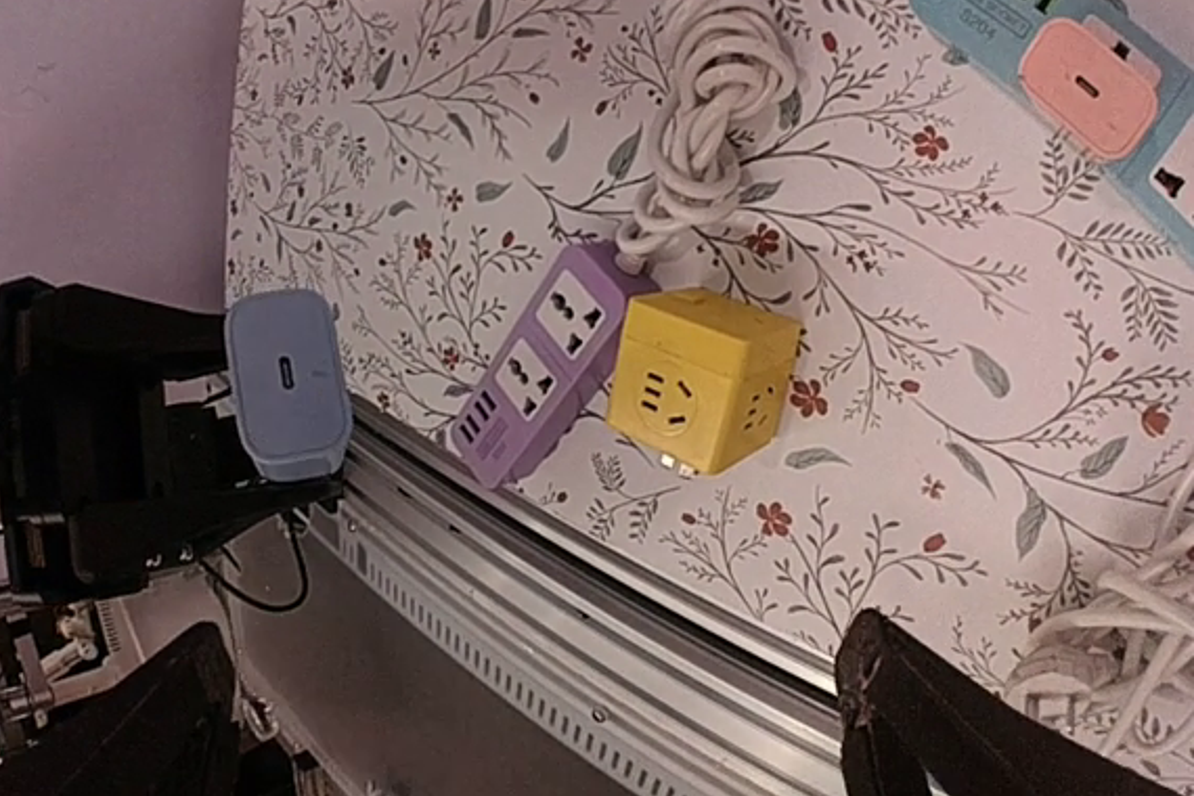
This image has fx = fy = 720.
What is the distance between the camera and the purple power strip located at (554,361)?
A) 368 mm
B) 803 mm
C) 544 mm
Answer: A
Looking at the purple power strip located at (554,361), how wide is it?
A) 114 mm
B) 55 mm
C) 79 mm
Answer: B
